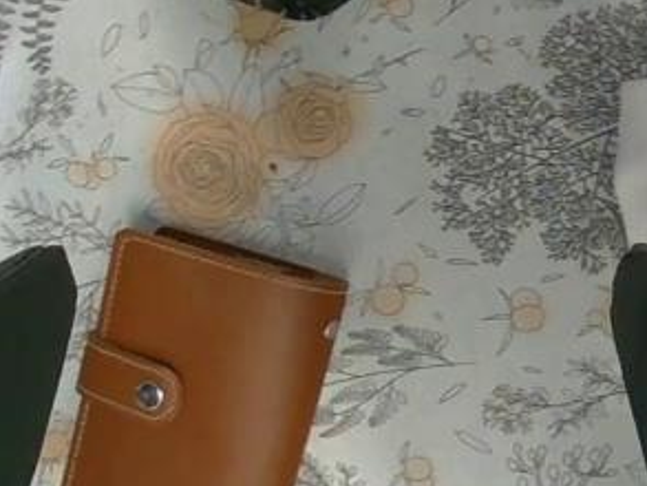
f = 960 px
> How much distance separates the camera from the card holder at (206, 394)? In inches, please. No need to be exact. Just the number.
13
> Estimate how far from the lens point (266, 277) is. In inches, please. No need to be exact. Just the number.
12
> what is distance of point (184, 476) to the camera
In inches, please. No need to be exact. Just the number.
13
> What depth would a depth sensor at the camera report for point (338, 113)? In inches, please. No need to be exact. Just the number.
13
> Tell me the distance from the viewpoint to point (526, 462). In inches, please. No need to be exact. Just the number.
13
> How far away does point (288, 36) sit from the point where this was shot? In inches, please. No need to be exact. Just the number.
13
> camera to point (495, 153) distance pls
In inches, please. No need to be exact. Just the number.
13
